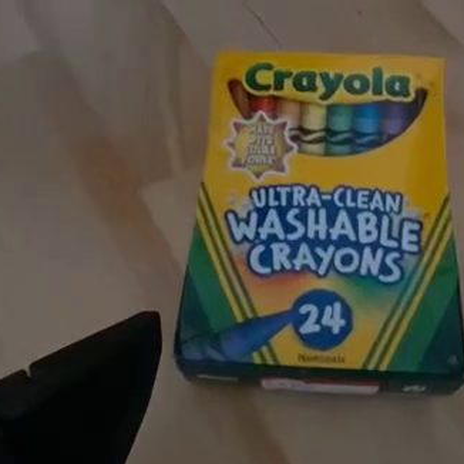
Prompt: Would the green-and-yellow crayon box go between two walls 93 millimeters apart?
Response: Yes

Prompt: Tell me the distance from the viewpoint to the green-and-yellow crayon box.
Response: 115 millimeters

